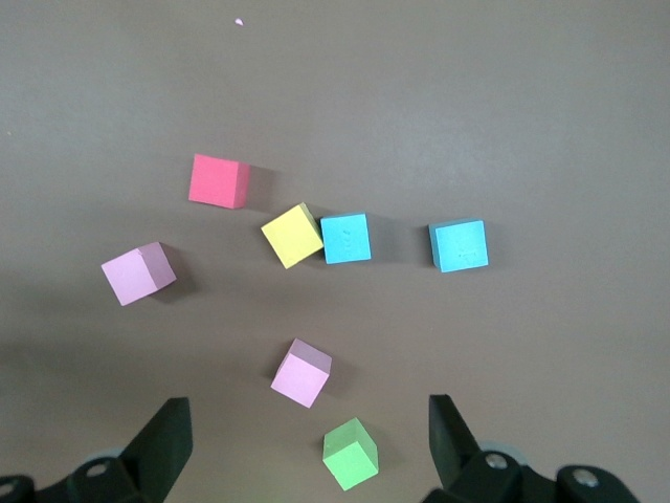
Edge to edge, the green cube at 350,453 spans 8.0 cm.
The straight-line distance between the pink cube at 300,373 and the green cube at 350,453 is 13.7 cm.
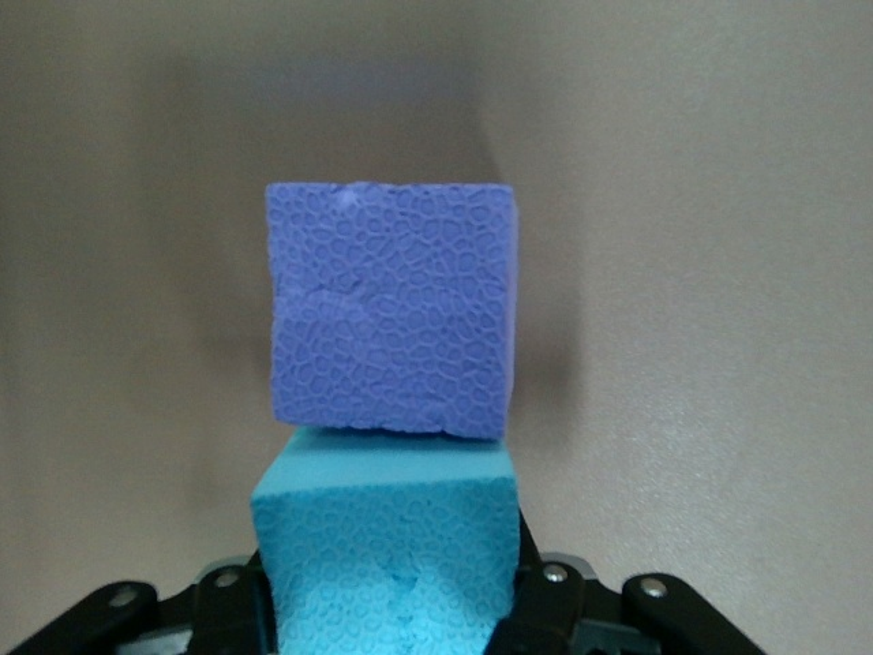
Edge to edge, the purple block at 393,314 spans 5.4 cm.
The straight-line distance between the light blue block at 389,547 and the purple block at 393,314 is 5.3 cm.
